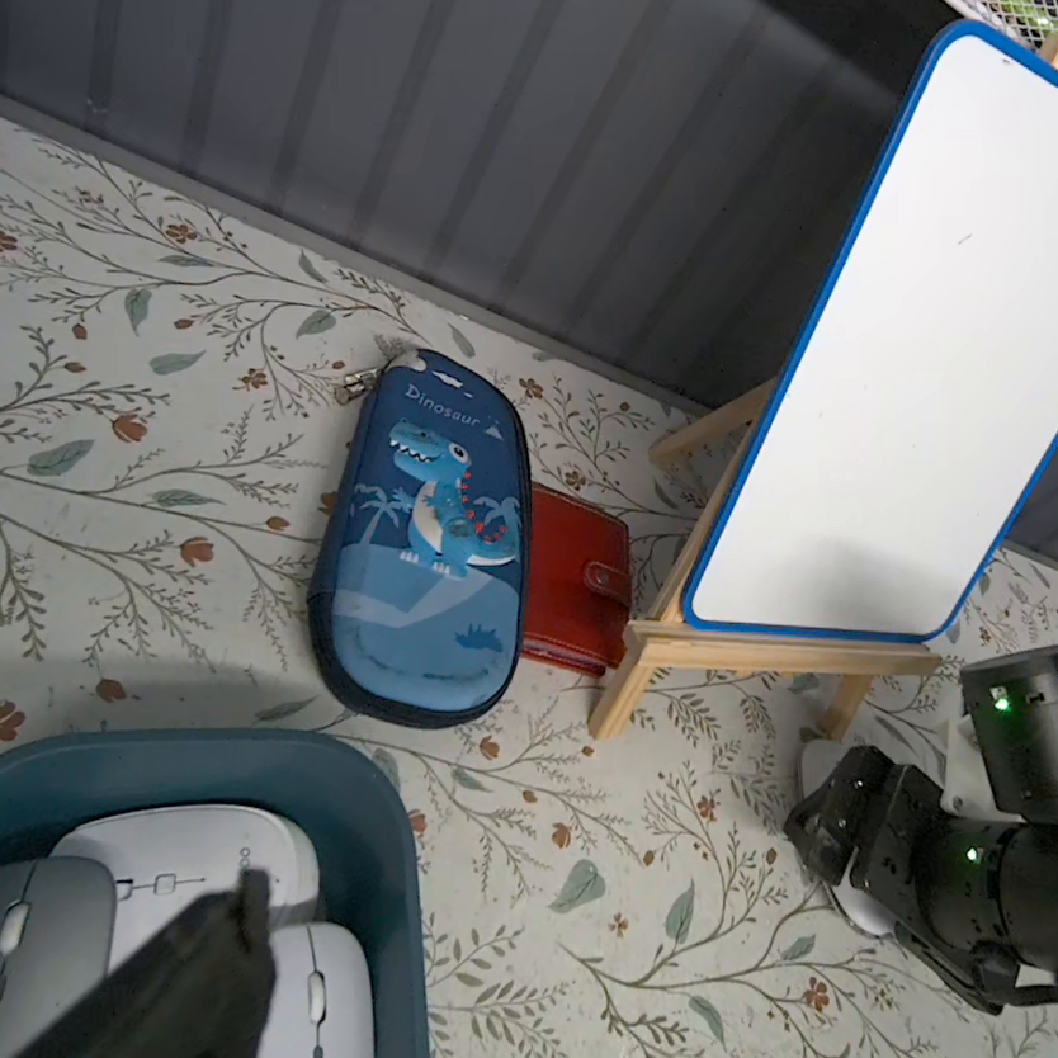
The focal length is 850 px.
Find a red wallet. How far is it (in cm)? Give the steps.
Pixel: (575, 615)
Edge pixels: (572, 670), (586, 503)
Apparent size = √((586 − 572)² + (670 − 503)²) = 168 px
Physical size ≈ 10.3 cm
Depth = focal length × physical size / apparent size = 850 × 10.3 / 168 = 52.1 cm
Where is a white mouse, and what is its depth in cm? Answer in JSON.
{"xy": [178, 853], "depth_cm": 32.2}
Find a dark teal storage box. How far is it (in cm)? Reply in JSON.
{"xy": [51, 784], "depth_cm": 30.1}
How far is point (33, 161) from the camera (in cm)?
50.3
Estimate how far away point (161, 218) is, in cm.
53.0
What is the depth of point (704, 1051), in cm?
41.4
